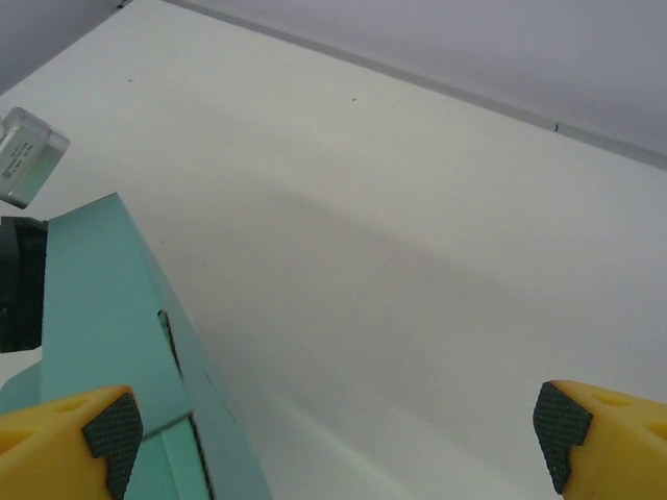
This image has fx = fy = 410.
The distance between the lens and the teal panel seen at 105,314 is 15.5 centimeters.
Between the surface at 175,64 and the surface at 114,344, the one that comes first in depth is the surface at 114,344.
Measured from the camera, the surface at 246,233 sits behind the surface at 143,270 by 20.7 centimeters.
The surface at 52,42 appears at a camera distance of 58.8 centimeters.
Relative to the camera, the surface at 241,308 sits at a depth of 33.7 centimeters.
The distance from the camera to the surface at 528,335 comes out to 29.8 centimeters.
The 3D distance between the teal panel seen at 105,314 and the surface at 246,233 comes to 22.4 centimeters.
The segment joining the surface at 143,270 and the surface at 175,64 has a length of 45.3 centimeters.
